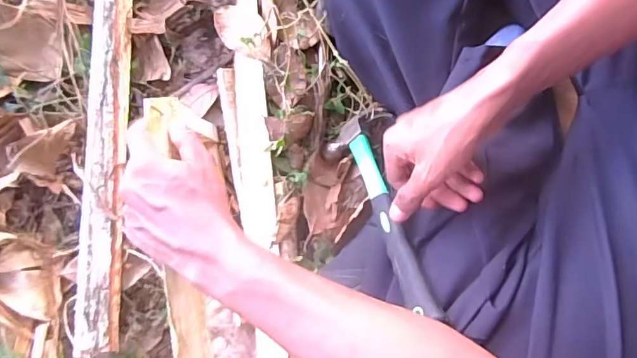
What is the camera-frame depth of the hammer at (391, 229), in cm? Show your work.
Edges: (345, 123), (428, 318)
True span across the line of sight ≈ 20.4 cm
Span in pixels = √((428 - 345)² + (318 - 123)²) = 212 px
Focal length ≈ 480 px
Distance from the camera = focal length × true span / span in pixels = 480 × 20.4 / 212 = 46.2 cm
